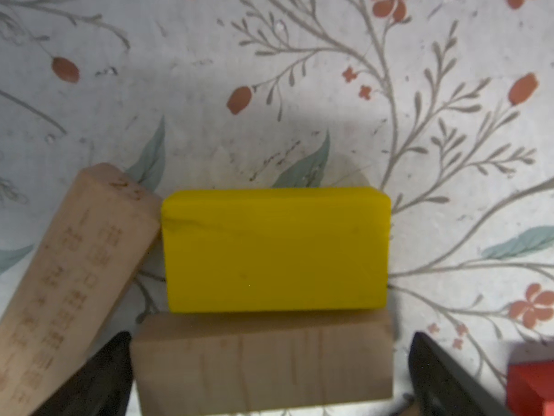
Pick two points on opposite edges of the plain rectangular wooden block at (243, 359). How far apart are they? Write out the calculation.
Real span ≈ 7.3 cm
Opposite edges: (133, 368), (393, 349)
Span in the image = √((393 - 133)² + (368 - 349)²) = 261 px
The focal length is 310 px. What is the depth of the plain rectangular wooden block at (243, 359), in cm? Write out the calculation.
Distance from the camera = focal length · real span / span in the image = 310 · 7.3 / 261 = 8.7 cm
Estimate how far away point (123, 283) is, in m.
0.082
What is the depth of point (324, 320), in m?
0.086
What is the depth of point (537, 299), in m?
0.100
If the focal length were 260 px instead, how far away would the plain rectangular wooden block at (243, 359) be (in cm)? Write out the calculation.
Distance from the camera = focal length · real span / span in the image = 260 · 7.3 / 261 = 7.3 cm
